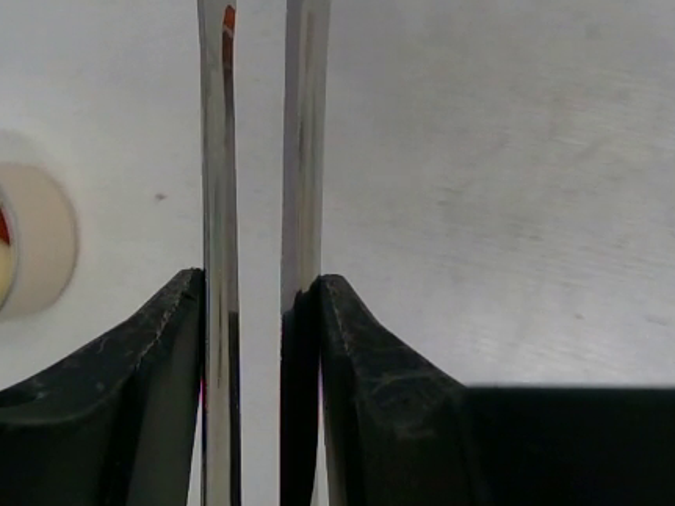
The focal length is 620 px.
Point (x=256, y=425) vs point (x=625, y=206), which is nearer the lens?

point (x=625, y=206)

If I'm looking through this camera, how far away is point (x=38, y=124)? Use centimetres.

about 42.9 cm

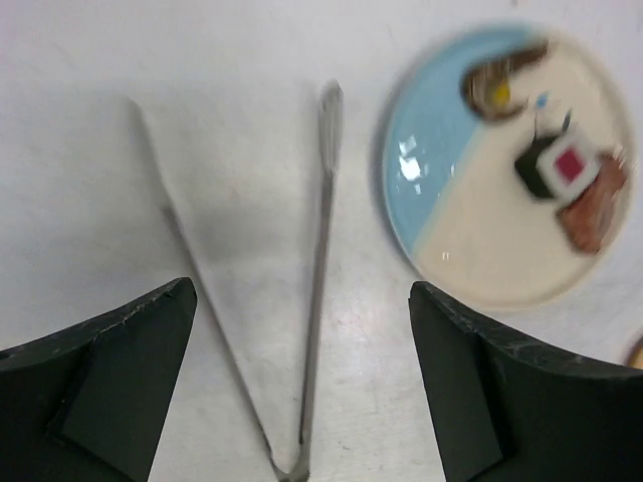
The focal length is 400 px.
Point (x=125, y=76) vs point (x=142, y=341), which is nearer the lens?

point (x=142, y=341)

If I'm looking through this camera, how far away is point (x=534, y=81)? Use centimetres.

about 27.3 cm

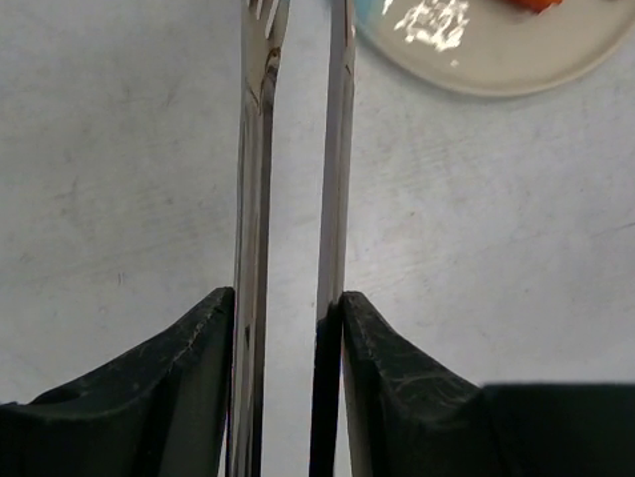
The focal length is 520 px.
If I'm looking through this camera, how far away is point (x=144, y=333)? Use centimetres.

about 28.2 cm

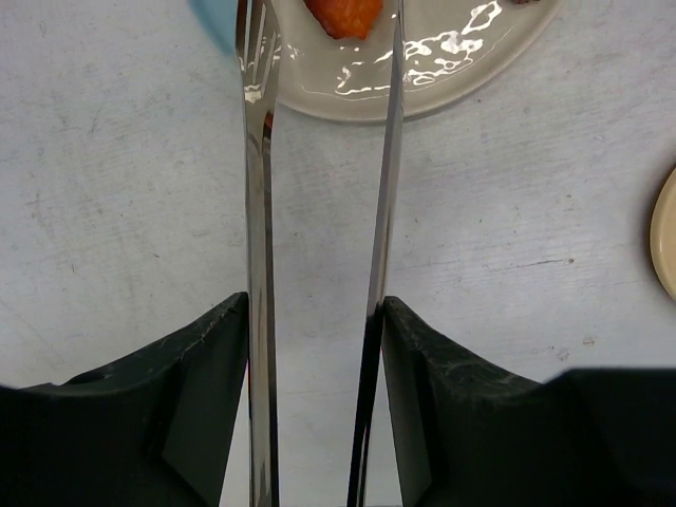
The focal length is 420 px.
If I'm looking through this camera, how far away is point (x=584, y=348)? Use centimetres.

about 23.3 cm

